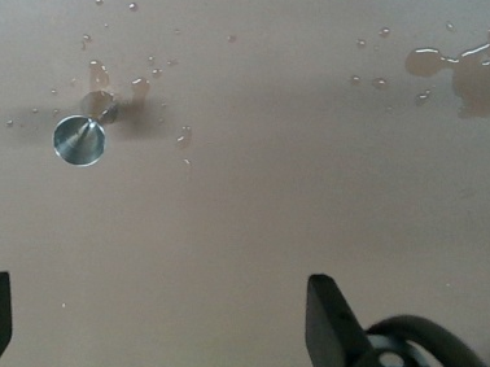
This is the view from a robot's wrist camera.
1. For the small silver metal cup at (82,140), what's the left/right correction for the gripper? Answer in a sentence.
For the fingers to line up with the small silver metal cup at (82,140), the hand should shift 8.9 cm to the left.
